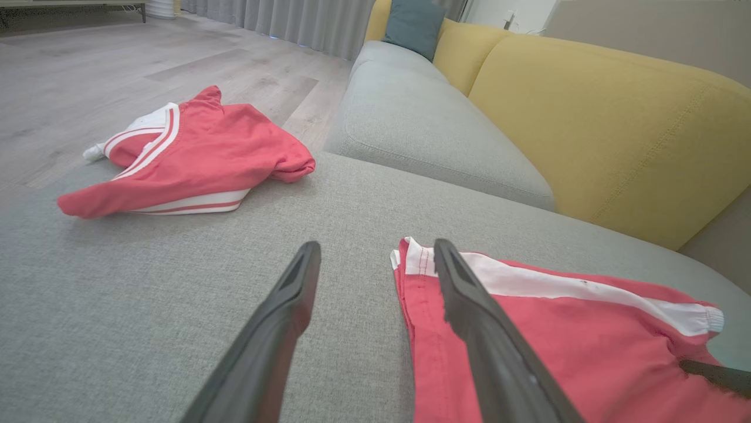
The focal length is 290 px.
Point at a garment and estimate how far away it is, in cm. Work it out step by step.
Pixel: (217, 148)
Endpoints: (76, 215), (273, 123)
Apparent size = √((273 - 76)² + (215 - 123)²) = 217 px
True size ≈ 21.4 cm
Depth = focal length × true size / apparent size = 290 × 21.4 / 217 = 28.6 cm
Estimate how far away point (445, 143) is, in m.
0.66
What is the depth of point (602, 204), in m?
0.63
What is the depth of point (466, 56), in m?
1.66
